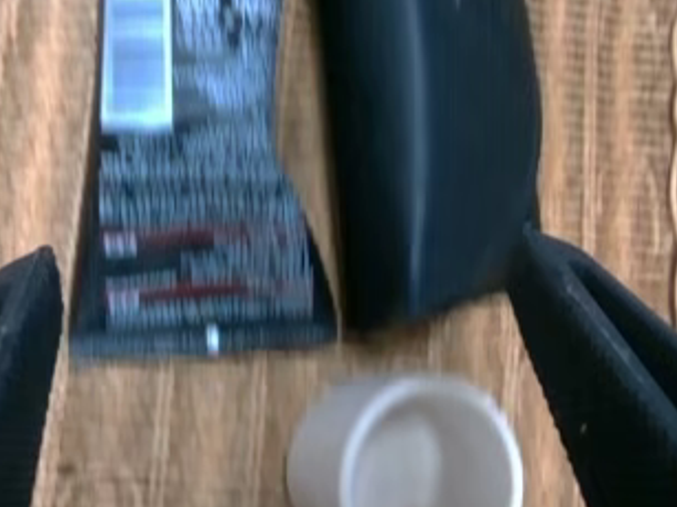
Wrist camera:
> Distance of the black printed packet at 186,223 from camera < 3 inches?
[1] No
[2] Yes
1
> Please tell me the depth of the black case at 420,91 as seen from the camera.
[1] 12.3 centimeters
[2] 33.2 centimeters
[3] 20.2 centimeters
3
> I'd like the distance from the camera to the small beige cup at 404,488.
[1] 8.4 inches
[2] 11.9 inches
1
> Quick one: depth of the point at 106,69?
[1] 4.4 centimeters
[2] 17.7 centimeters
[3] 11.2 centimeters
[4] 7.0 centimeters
2
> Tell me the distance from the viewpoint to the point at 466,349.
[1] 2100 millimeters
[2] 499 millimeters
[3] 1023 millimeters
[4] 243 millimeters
4
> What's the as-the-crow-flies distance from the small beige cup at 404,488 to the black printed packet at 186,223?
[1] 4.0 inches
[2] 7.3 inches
1
